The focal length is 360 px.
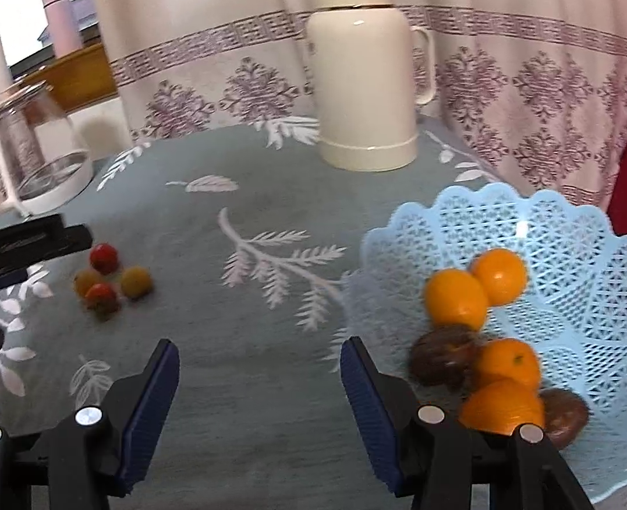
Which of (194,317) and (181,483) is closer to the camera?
(181,483)

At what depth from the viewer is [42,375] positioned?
0.662 ft

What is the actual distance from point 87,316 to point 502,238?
0.33 metres

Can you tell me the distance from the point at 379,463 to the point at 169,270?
257 mm

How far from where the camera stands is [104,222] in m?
0.37

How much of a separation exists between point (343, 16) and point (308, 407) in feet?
1.15

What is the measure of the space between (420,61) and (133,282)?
0.42m

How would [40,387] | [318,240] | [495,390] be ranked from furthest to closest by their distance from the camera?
[318,240], [40,387], [495,390]

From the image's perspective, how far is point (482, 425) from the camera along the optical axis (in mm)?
124

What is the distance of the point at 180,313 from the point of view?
247mm

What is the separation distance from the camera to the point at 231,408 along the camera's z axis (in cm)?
18.5

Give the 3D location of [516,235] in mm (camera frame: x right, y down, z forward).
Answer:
(153, -14, 237)

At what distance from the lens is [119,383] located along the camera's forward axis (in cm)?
8.4

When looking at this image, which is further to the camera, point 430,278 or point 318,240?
point 318,240

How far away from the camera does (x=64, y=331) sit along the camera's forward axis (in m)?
0.24

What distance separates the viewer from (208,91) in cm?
57.6

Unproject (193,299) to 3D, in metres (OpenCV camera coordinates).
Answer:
(-0.089, 0.034, 0.257)

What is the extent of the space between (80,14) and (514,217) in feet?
2.92

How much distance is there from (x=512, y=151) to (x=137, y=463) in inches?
32.85

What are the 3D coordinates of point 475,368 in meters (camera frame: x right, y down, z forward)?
(0.083, 0.055, 0.160)

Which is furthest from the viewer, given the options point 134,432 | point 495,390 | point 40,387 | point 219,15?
point 219,15

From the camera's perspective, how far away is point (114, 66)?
47.8 centimetres

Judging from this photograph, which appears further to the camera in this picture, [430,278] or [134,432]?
[430,278]
